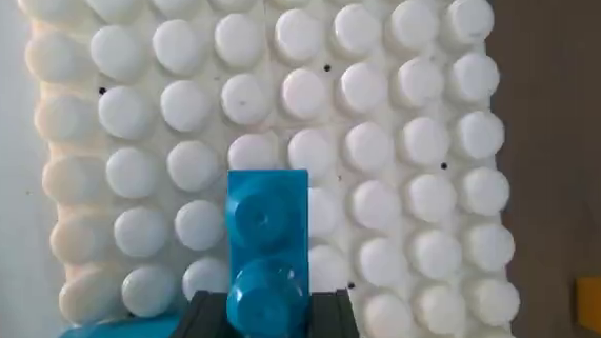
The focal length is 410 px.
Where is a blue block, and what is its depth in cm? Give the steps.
Pixel: (267, 201)
Opposite edges: (231, 257), (306, 257)
Apparent span = 306 - 231 = 75 px
Real span ≈ 2.5 cm
Distance = focal length · real span / apparent span = 410 · 2.5 / 75 = 13.7 cm
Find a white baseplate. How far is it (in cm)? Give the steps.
Pixel: (197, 52)
Opposite edges: (44, 187), (498, 148)
Apparent span = √((498 - 44)² + (187 - 148)²) = 456 px
Real span ≈ 24.1 cm
Distance = focal length · real span / apparent span = 410 · 24.1 / 456 = 21.7 cm
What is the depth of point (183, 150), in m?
0.21
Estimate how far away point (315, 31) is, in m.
0.22
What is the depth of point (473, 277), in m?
0.23
